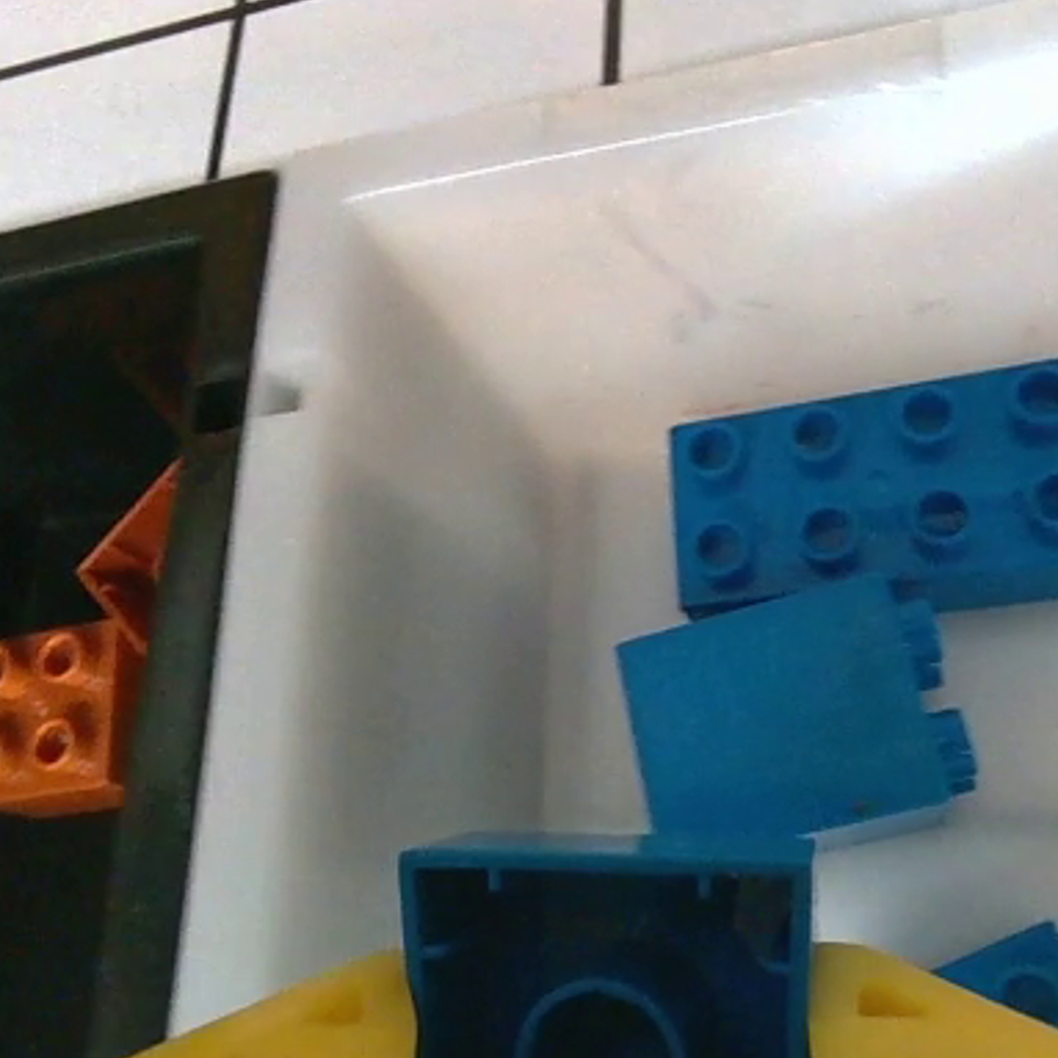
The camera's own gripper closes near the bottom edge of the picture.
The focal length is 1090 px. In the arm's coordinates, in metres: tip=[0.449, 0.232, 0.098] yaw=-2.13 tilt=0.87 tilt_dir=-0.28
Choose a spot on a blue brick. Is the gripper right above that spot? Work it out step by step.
Blue brick: at (603, 962)
Where the gripper would land: (611, 1016)
Error right in the image ≈ 0.004 m
Error up in the image ≈ 0.004 m
Image right, in the arm's axes = (cos(yaw), sin(yaw)) = (cos(-2.13), sin(-2.13)) = (-0.531, -0.848)
Image up, in the arm's axes = (-sin(yaw), cos(yaw)) = (0.848, -0.531)
Move = error right × image right + error up × image up = 0.004 × (-0.531, -0.848) + 0.004 × (0.848, -0.531) = (0.001, -0.006) m
Goal = tip + move = (0.449, 0.232) + (0.001, -0.006) = (0.450, 0.226) m
Length of the move = √(0.001² + (-0.006)²) = 0.006 m
Lined up (within 0.02 m)? 0.006 < 0.02, so yes
